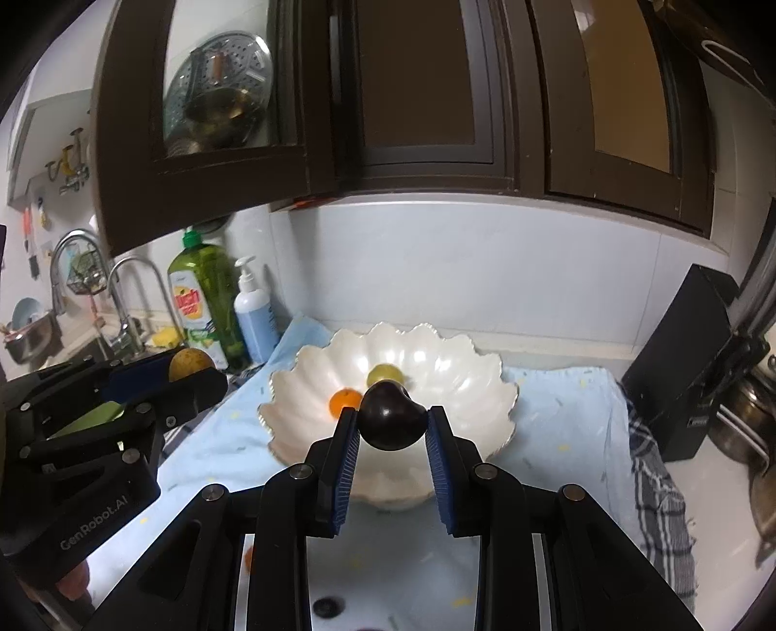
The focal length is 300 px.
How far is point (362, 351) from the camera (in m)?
0.434
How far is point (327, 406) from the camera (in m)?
0.377
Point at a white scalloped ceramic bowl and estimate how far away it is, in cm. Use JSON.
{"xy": [443, 371], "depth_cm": 40.0}
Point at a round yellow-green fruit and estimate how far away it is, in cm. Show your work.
Location: (383, 371)
Endpoints: (367, 375), (402, 373)
Apparent span = √((402 - 367)² + (375 - 373)²) = 35 px
Actual span ≈ 4.4 cm
Depth = focal length × actual span / apparent span = 300 × 4.4 / 35 = 37.7 cm
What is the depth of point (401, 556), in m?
0.211
